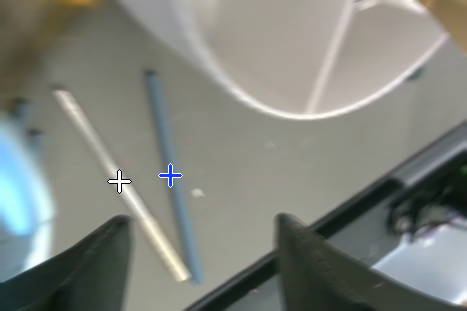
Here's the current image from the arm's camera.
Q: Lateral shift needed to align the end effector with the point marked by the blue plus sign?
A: left 20 mm
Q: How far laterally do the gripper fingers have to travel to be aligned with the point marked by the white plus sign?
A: left 48 mm
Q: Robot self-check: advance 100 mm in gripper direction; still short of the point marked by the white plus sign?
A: no
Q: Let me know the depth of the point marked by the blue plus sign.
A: 261 mm
